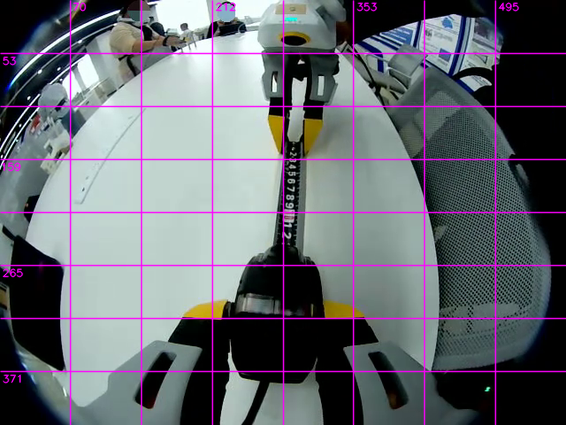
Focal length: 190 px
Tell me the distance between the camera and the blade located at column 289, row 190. It's about 0.205 m away.
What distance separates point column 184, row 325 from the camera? 0.074 m from the camera.
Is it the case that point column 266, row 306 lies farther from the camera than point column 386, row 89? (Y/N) N
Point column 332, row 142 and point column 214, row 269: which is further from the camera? That's point column 332, row 142.
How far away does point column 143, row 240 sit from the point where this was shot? Around 0.186 m.
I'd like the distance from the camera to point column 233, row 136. Approximately 0.257 m.
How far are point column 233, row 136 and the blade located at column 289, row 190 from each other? Estimated: 0.131 m.
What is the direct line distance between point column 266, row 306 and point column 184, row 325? The distance is about 0.045 m.
